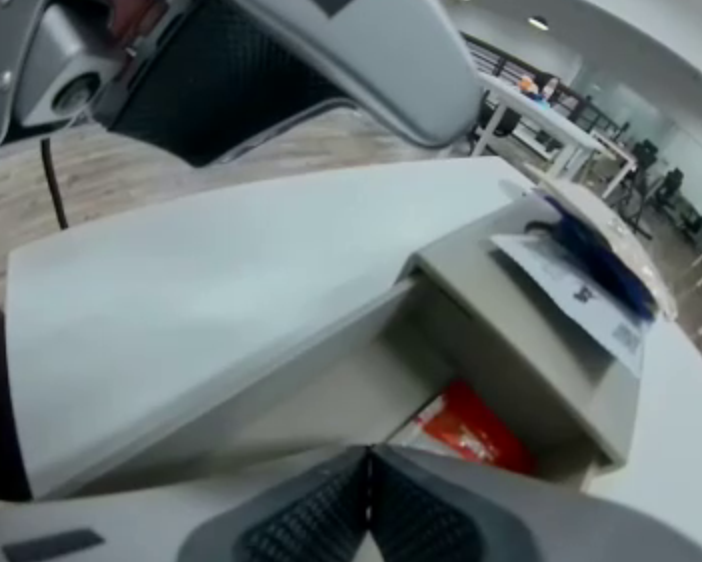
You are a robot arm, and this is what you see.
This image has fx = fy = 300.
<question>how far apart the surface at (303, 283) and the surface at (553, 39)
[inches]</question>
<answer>roughly 236 inches</answer>
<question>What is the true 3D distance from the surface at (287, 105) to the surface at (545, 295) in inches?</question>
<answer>roughly 5 inches</answer>
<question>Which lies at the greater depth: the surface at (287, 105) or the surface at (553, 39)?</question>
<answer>the surface at (553, 39)</answer>
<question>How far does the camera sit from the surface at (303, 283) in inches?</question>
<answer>roughly 7 inches</answer>
